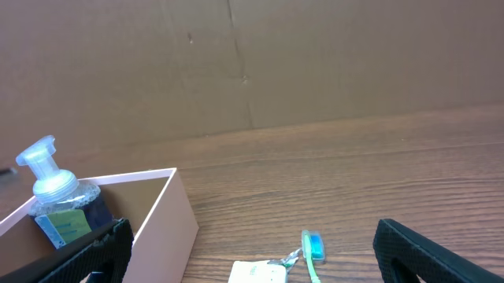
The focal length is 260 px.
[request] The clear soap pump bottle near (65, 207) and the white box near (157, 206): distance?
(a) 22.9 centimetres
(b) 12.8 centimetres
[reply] b
